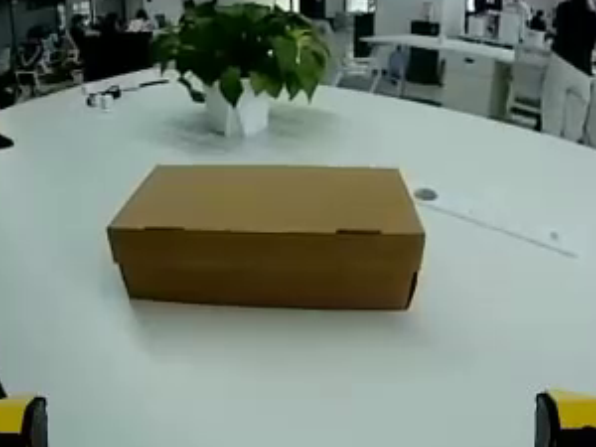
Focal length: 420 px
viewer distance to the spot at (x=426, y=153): 790 millimetres
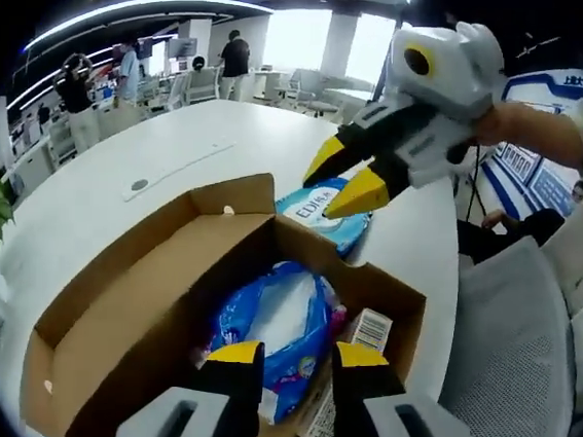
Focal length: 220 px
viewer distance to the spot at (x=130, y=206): 315 millimetres
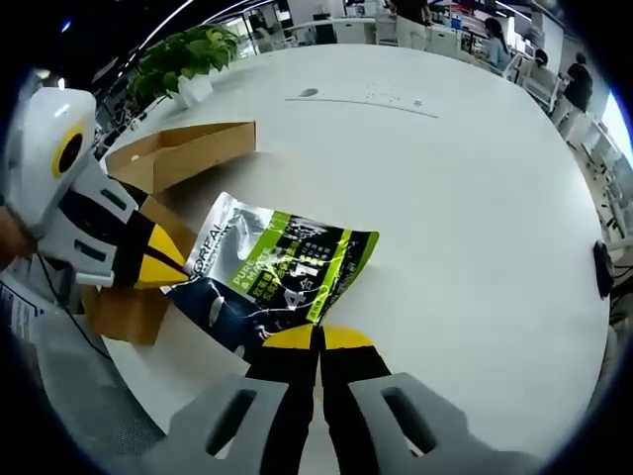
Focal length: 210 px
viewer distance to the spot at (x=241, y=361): 149 millimetres
